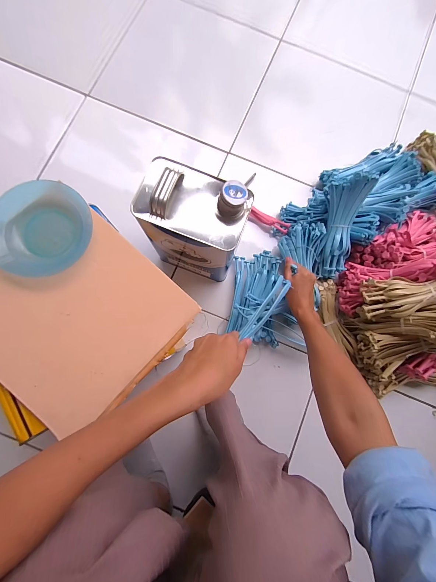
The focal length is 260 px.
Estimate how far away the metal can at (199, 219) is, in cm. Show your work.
Opposite edges: (132, 198), (240, 238)
Real size: about 21.4 cm
Size in pixels = sqrt((240 - 132)^2 + (238 - 198)^2) = 115 px
Depth = focal length * real size / size in pixels = 260 * 21.4 / 115 = 48.4 cm
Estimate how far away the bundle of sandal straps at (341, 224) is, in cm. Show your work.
Opposite edges: (357, 173), (317, 276)
Real size: about 24.1 cm
Size in pixels = sqrt((357 - 317)^2 + (276 - 173)^2) = 110 px
Depth = focal length * real size / size in pixels = 260 * 24.1 / 110 = 57.0 cm
